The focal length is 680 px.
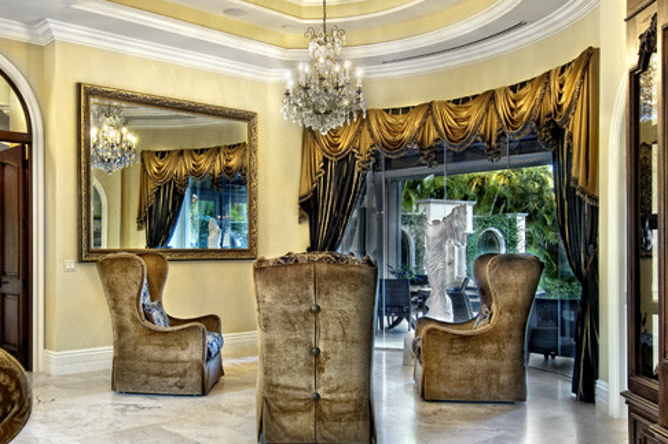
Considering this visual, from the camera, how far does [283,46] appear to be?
24.1ft

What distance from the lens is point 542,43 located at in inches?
255

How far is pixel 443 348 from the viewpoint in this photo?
17.3 feet

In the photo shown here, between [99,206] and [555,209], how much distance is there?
4.22 meters

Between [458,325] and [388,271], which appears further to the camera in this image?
[388,271]

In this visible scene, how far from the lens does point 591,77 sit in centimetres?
559

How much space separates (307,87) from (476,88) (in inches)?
85.8

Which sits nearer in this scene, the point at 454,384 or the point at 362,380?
the point at 362,380

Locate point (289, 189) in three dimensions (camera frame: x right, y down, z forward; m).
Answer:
(-0.53, -0.38, 7.85)

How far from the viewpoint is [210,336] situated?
18.3 feet

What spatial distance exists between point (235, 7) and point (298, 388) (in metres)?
4.04

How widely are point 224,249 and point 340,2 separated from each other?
9.25 ft

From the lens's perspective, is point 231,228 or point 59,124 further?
point 231,228

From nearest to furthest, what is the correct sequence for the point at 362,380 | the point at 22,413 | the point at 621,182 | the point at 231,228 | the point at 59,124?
the point at 22,413 → the point at 362,380 → the point at 621,182 → the point at 59,124 → the point at 231,228

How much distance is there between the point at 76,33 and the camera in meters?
6.11

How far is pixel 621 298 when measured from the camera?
16.2ft

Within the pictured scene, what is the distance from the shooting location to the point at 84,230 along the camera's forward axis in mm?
6135

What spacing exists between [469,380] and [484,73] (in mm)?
3267

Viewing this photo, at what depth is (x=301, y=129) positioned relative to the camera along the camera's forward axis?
26.1ft

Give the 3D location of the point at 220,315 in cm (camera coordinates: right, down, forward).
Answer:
(-124, 102, 725)

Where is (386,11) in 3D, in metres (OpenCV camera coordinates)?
(0.51, -2.06, 6.83)

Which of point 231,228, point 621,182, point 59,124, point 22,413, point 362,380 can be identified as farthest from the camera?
point 231,228

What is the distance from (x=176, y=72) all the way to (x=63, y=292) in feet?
8.29
